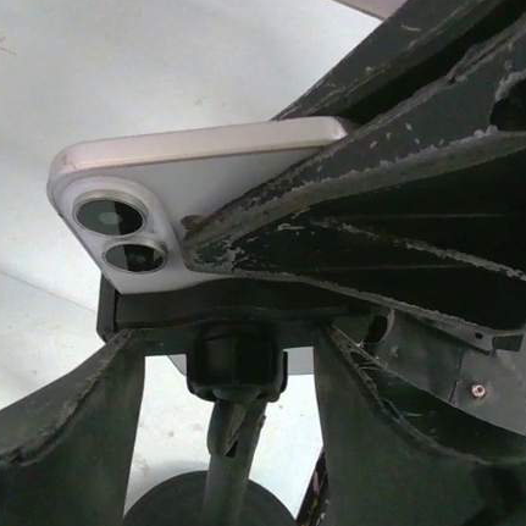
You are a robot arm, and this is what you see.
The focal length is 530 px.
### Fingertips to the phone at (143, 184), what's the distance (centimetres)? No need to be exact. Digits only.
6

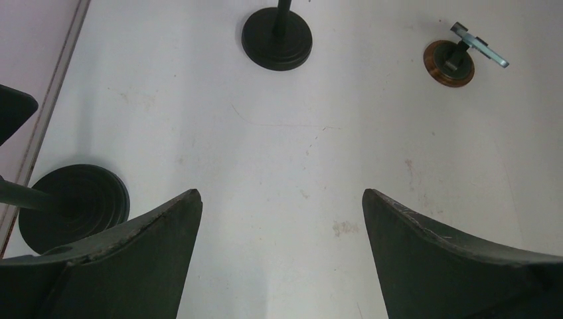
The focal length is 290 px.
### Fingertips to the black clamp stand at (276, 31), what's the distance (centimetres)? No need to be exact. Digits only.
36

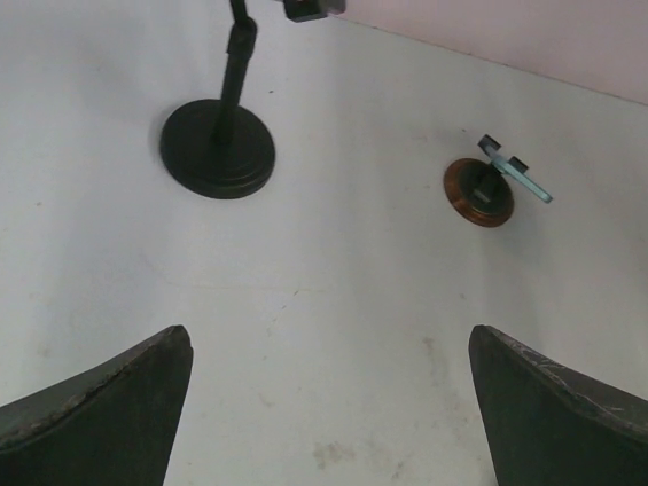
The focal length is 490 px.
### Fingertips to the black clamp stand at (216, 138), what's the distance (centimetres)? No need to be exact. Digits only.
37

